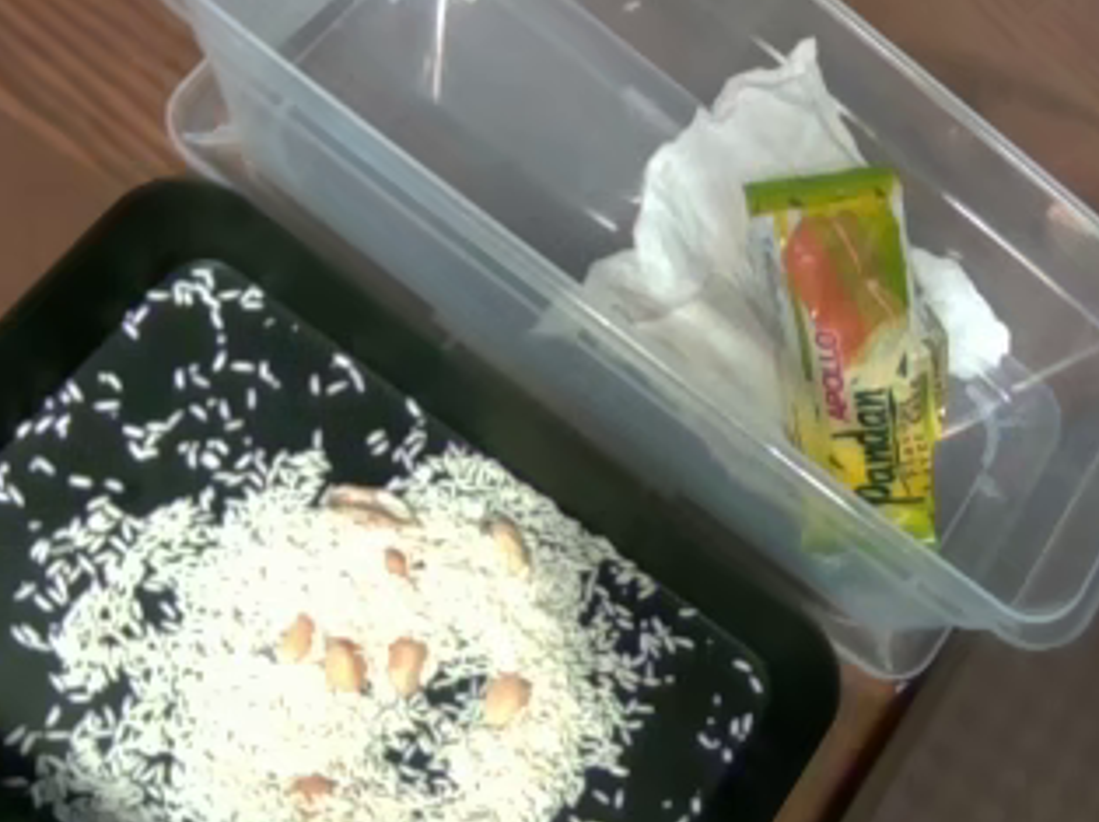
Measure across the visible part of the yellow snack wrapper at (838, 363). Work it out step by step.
True size ≈ 5.7 cm
Endpoints: (780, 374), (942, 344)
Size in pixels = √((942 − 780)² + (374 − 344)²) = 165 px
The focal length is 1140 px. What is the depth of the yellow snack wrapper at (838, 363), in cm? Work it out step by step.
Depth = focal length × true size ÷ size in pixels = 1140 × 5.7 ÷ 165 = 39.4 cm
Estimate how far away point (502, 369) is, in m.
0.394
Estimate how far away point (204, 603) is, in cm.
35.6
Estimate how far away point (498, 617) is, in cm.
38.2
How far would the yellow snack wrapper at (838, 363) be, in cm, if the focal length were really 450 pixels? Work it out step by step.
Depth = focal length × true size ÷ size in pixels = 450 × 5.7 ÷ 165 = 15.5 cm
